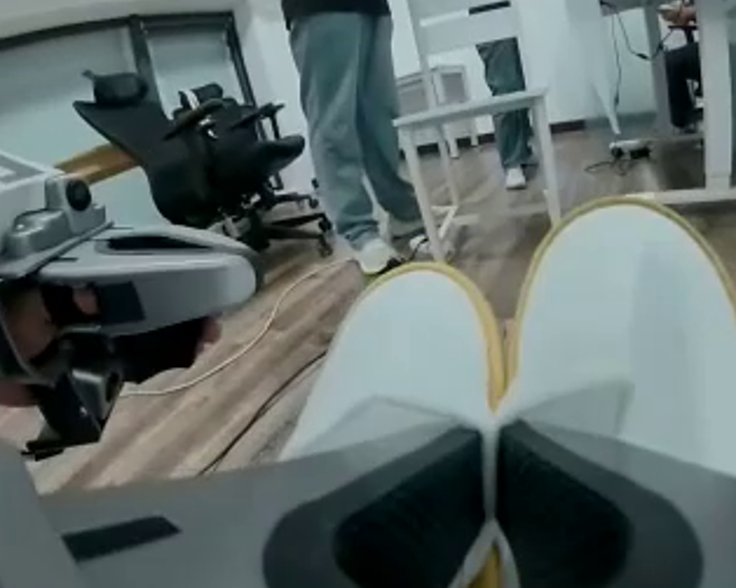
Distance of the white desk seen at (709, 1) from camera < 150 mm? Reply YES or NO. NO
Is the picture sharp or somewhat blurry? Somewhat blurry
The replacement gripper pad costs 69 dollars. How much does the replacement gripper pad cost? The replacement gripper pad costs 69 dollars.
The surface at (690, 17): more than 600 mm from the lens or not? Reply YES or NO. YES
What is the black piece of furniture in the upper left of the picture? An office chair
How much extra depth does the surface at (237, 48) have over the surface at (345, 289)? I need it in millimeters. 1634 mm behind.
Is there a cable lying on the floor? Yes, there is
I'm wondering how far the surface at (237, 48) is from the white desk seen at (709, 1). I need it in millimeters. Just about 3316 mm.
